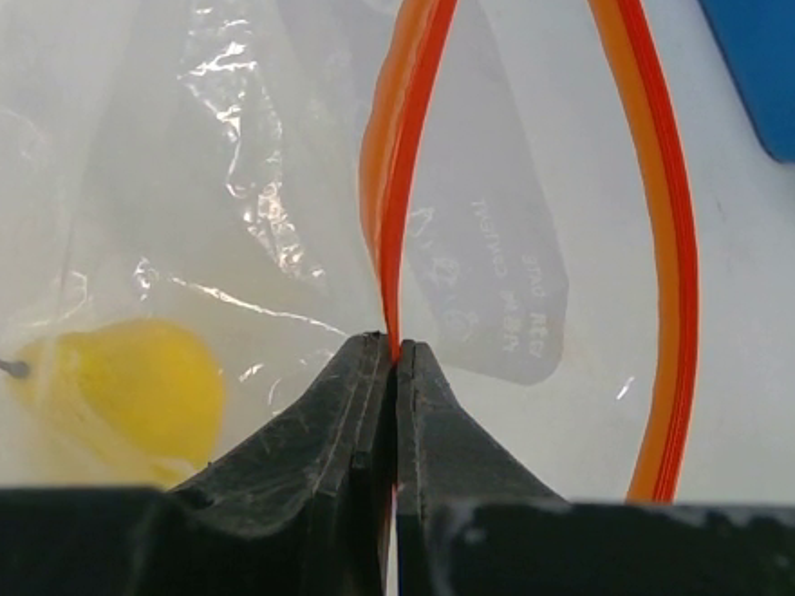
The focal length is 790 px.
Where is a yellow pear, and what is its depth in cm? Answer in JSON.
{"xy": [120, 385], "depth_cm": 29.7}
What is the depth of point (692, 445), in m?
0.459
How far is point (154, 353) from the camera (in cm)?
30.4
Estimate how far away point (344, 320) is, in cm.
37.3
